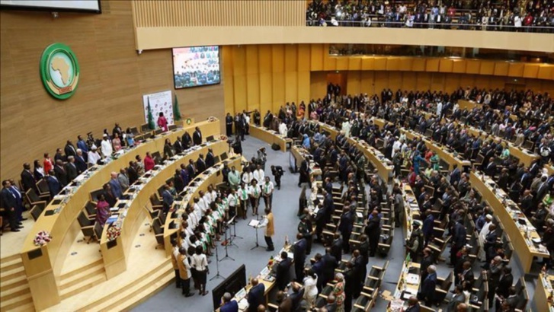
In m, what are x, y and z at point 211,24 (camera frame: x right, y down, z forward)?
(-3.08, -6.17, 20.45)

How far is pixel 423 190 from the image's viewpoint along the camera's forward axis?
45.5 ft

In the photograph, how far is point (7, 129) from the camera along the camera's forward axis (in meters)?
1.97

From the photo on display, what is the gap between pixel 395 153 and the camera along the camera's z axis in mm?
17281

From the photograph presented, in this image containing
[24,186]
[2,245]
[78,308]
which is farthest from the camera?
[24,186]

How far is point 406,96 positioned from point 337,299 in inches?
864

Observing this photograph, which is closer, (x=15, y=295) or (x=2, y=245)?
(x=2, y=245)

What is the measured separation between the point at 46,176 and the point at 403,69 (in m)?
24.7

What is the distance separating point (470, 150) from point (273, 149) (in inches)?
335

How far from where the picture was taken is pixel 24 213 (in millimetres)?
10977

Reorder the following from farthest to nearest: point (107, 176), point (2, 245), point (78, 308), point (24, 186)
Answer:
point (107, 176)
point (24, 186)
point (78, 308)
point (2, 245)

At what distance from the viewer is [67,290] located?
9297mm

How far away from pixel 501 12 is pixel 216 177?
18243 millimetres

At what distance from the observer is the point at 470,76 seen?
1160 inches

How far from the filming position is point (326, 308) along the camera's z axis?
310 inches

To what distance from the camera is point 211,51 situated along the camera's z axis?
21.1 meters

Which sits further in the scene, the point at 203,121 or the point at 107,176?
the point at 203,121

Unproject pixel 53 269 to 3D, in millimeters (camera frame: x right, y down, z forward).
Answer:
(-4638, 2367, 9055)

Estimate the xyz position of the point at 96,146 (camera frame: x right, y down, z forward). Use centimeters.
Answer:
(-614, -32, 1481)

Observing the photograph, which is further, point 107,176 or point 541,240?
point 107,176

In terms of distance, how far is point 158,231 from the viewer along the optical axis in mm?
11359

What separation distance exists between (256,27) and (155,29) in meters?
5.88

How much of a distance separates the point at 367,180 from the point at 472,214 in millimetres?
4756
